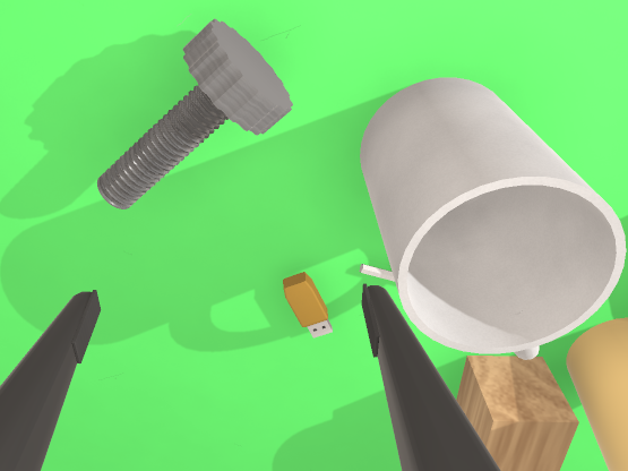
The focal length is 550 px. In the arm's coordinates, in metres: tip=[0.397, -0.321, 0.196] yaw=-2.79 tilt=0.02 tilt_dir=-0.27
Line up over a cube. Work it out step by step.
Cube: at (517, 412)
Going straight down, the gripper lands at: (248, 124)
Offset right in the picture ≈ 0.136 m
Offset up in the picture ≈ -0.172 m
Picture right, in the arm's axes = (cos(yaw), sin(yaw)) = (cos(-2.79), sin(-2.79)) = (-0.939, -0.344)
Picture up, in the arm's axes = (-sin(yaw), cos(yaw)) = (0.344, -0.939)
Move = offset right × picture right + offset up × picture up = 0.136 × (-0.939, -0.344) + (-0.172) × (0.344, -0.939) = (-0.187, 0.115) m
Goal = tip + move = (0.397, -0.321) + (-0.187, 0.115) = (0.210, -0.206) m
Length of the move = √((-0.187)² + 0.115²) = 0.220 m
Lined up before the move (within 0.02 m)? 0.220 ≥ 0.02, so no
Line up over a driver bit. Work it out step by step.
Driver bit: at (377, 272)
Going straight down, the gripper lands at: (248, 124)
Offset right in the picture ≈ 0.063 m
Offset up in the picture ≈ -0.105 m
Picture right, in the arm's axes = (cos(yaw), sin(yaw)) = (cos(-2.79), sin(-2.79)) = (-0.939, -0.344)
Picture up, in the arm's axes = (-sin(yaw), cos(yaw)) = (0.344, -0.939)
Move = offset right × picture right + offset up × picture up = 0.063 × (-0.939, -0.344) + (-0.105) × (0.344, -0.939) = (-0.095, 0.077) m
Goal = tip + move = (0.397, -0.321) + (-0.095, 0.077) = (0.302, -0.244) m
Length of the move = √((-0.095)² + 0.077²) = 0.122 m
Lined up before the move (within 0.02 m)? 0.122 ≥ 0.02, so no
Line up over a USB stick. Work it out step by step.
USB stick: at (307, 303)
Going straight down, the gripper lands at: (248, 124)
Offset right in the picture ≈ 0.025 m
Offset up in the picture ≈ -0.122 m
Picture right, in the arm's axes = (cos(yaw), sin(yaw)) = (cos(-2.79), sin(-2.79)) = (-0.939, -0.344)
Picture up, in the arm's axes = (-sin(yaw), cos(yaw)) = (0.344, -0.939)
Move = offset right × picture right + offset up × picture up = 0.025 × (-0.939, -0.344) + (-0.122) × (0.344, -0.939) = (-0.065, 0.106) m
Goal = tip + move = (0.397, -0.321) + (-0.065, 0.106) = (0.332, -0.215) m
Length of the move = √((-0.065)² + 0.106²) = 0.124 m
Lined up before the move (within 0.02 m)? 0.124 ≥ 0.02, so no
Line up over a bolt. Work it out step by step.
Bolt: at (196, 116)
Going straight down, the gripper lands at: (248, 124)
Offset right in the picture ≈ -0.022 m
Offset up in the picture ≈ -0.002 m
Picture right, in the arm's axes = (cos(yaw), sin(yaw)) = (cos(-2.79), sin(-2.79)) = (-0.939, -0.344)
Picture up, in the arm's axes = (-sin(yaw), cos(yaw)) = (0.344, -0.939)
Move = offset right × picture right + offset up × picture up = -0.022 × (-0.939, -0.344) + (-0.002) × (0.344, -0.939) = (0.020, 0.009) m
Goal = tip + move = (0.397, -0.321) + (0.020, 0.009) = (0.417, -0.312) m
Length of the move = √(0.020² + 0.009²) = 0.022 m
Lined up before the move (within 0.02 m)? 0.022 ≥ 0.02, so no
